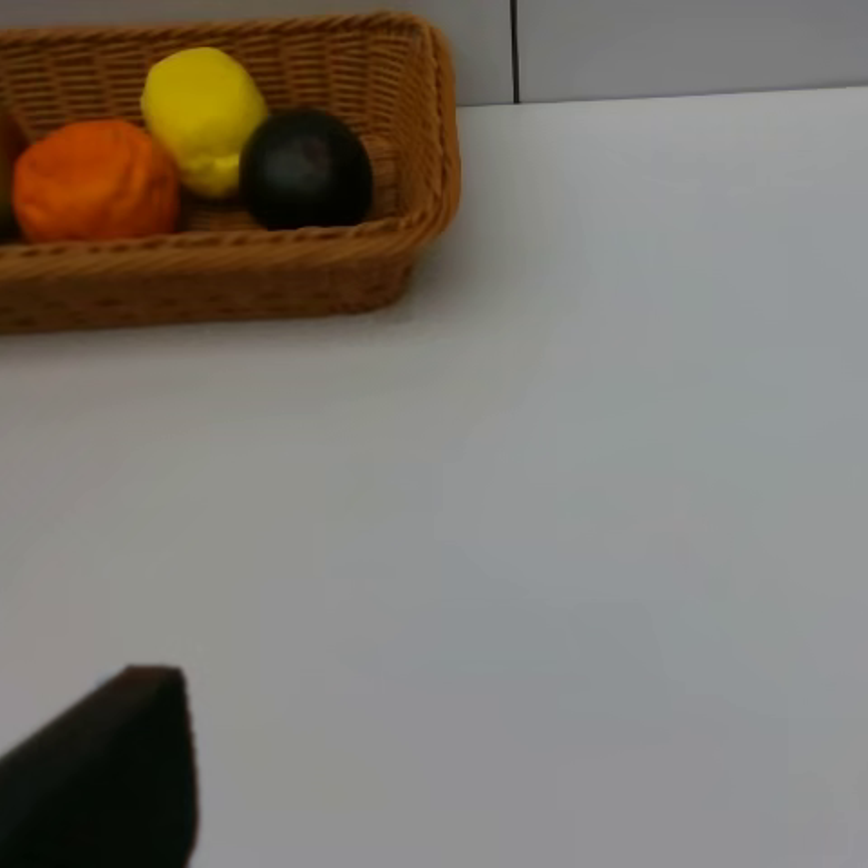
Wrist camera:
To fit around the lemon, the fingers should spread 2.2 inches.
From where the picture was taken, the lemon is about 20.8 inches away.
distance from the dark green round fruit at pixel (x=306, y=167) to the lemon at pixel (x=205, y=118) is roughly 2.4 inches
